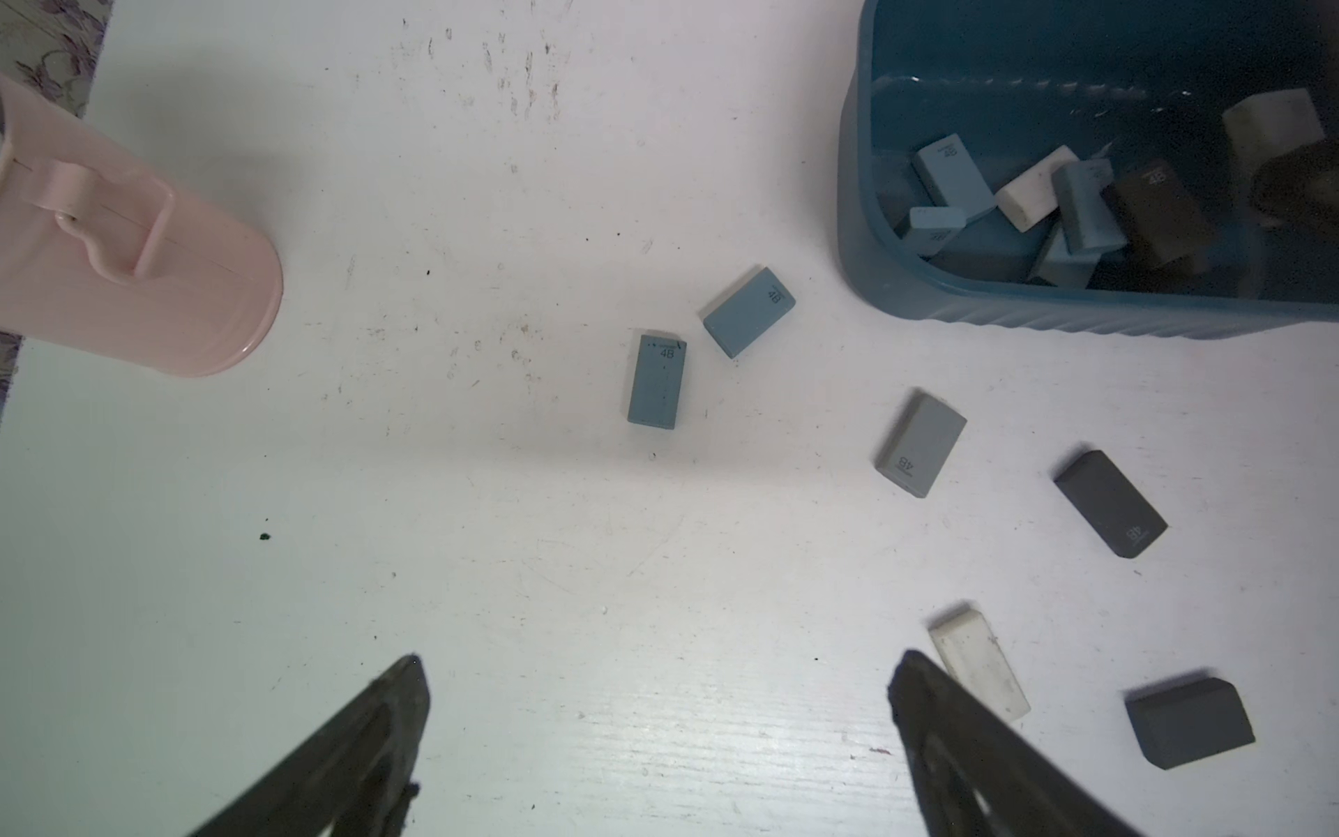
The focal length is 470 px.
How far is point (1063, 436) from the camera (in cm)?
24.2
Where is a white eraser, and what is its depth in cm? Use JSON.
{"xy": [964, 640], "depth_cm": 22.1}
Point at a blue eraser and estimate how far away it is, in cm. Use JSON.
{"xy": [653, 408], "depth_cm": 24.3}
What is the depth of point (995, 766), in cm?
6.7
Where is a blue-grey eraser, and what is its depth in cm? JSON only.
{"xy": [755, 306], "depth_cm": 25.0}
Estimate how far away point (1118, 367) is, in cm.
24.7
